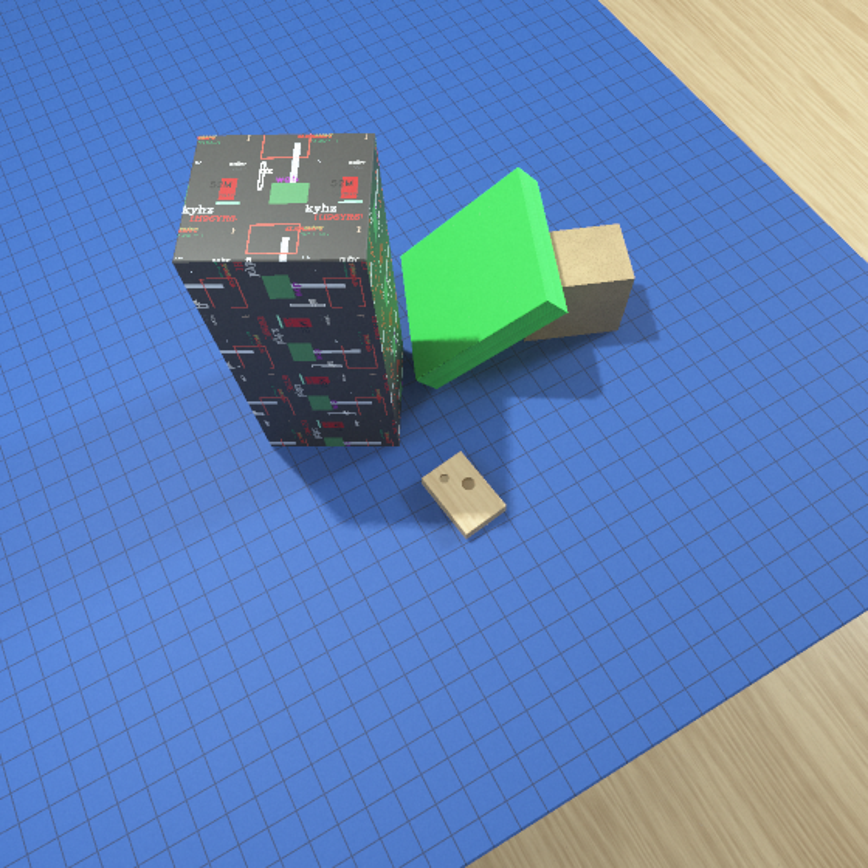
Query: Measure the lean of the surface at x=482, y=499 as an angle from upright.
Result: around 90 degrees
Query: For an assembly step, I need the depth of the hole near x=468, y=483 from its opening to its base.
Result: around 0.6 cm
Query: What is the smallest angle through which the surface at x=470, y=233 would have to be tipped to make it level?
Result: around 42 degrees
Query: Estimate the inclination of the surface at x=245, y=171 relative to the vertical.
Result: around 90 degrees
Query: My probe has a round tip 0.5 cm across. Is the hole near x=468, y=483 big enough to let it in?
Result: yes
